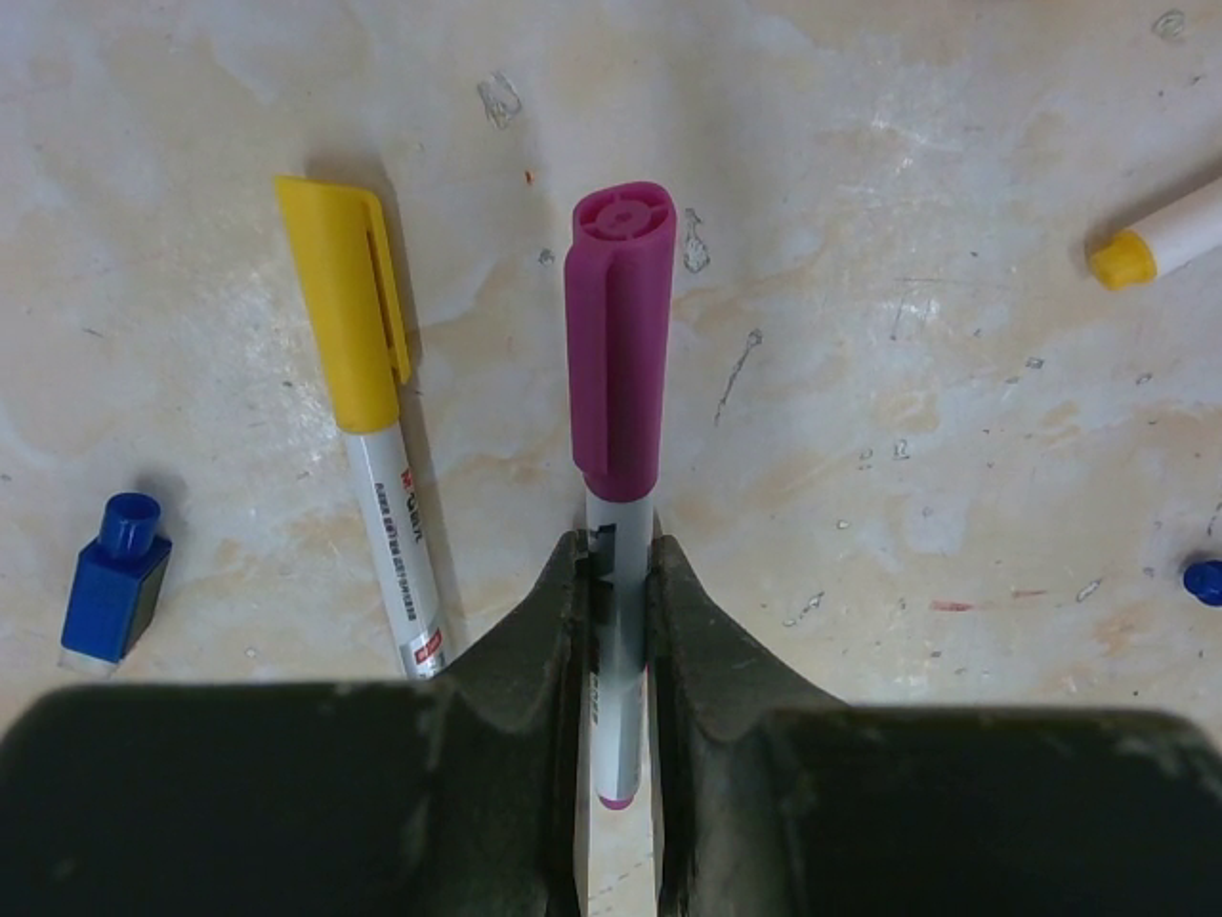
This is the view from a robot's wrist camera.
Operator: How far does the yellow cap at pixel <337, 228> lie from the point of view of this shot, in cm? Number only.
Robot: 11.4
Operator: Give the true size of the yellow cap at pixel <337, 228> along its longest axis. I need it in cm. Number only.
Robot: 4.0
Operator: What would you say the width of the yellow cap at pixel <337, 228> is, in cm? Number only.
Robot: 1.4
